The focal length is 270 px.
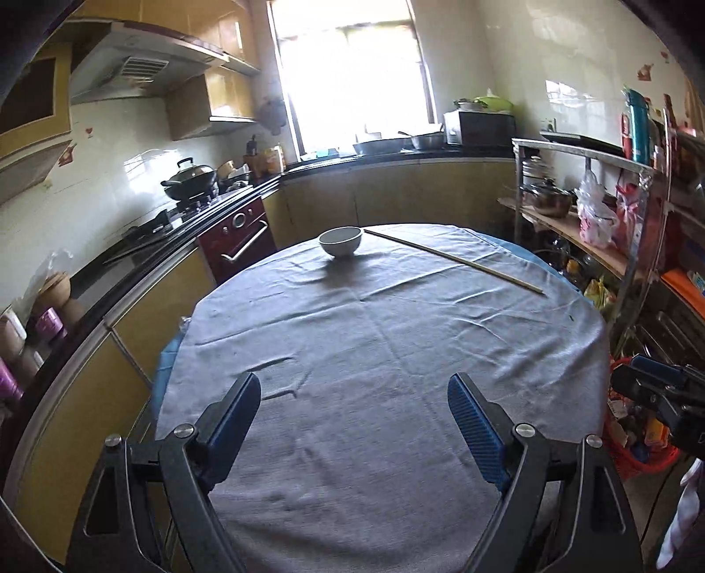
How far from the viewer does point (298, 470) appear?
0.258 m

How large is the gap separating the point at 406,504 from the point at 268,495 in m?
0.147

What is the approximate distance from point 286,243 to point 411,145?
1.160 metres

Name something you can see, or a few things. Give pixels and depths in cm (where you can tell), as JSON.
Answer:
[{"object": "grey tablecloth", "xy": [375, 335], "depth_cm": 43.1}, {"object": "metal shelf rack", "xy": [642, 207]}, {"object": "white bowl", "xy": [339, 241]}]

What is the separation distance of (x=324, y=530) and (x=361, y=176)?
1.645 meters

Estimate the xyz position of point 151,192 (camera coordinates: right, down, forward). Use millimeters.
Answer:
(-1077, -597, 1073)

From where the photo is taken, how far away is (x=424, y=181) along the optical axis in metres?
1.482

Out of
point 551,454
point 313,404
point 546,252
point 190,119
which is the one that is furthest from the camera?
point 190,119

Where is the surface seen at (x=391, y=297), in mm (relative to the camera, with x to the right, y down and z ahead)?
(76, -11, 511)

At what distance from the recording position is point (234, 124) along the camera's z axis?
1.497 m

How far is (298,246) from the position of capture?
0.833 metres

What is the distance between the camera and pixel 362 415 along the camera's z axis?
0.312 meters

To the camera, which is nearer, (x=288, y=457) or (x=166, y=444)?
(x=166, y=444)

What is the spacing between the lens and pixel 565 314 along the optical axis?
369mm

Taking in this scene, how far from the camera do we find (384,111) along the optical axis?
1.770m

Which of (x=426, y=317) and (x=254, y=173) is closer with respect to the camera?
(x=426, y=317)

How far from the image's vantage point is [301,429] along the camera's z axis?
12.04 inches

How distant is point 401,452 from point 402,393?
8.4 cm
